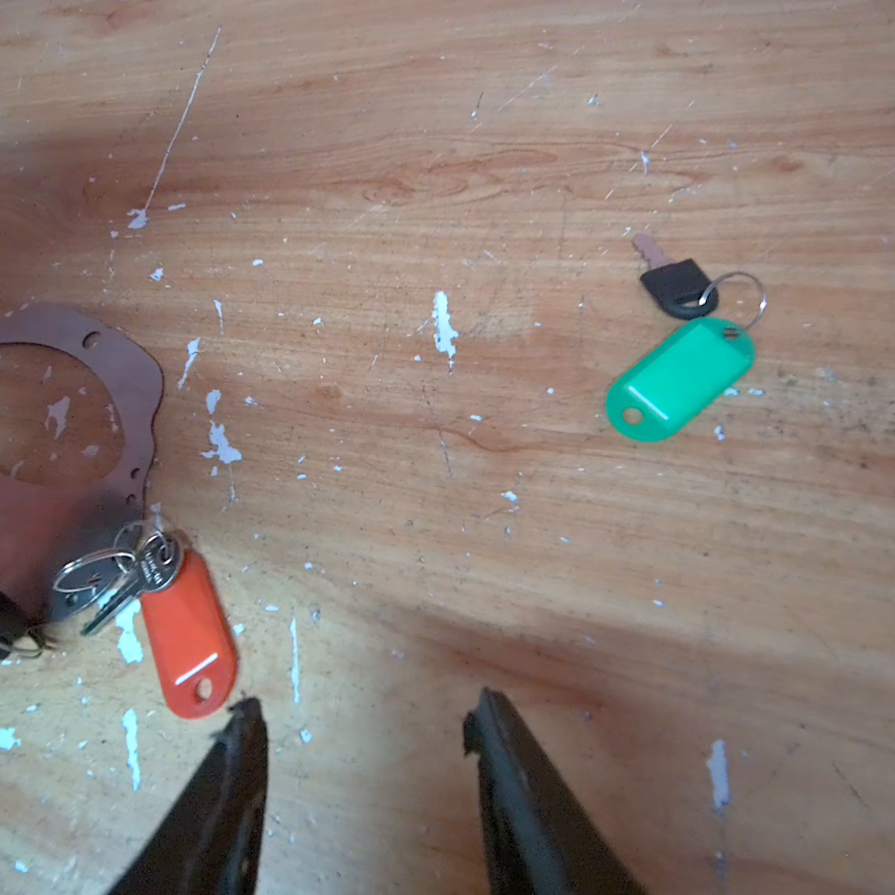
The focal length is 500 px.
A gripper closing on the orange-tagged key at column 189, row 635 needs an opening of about 0.024 meters.
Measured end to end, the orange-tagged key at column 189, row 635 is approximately 0.039 meters.
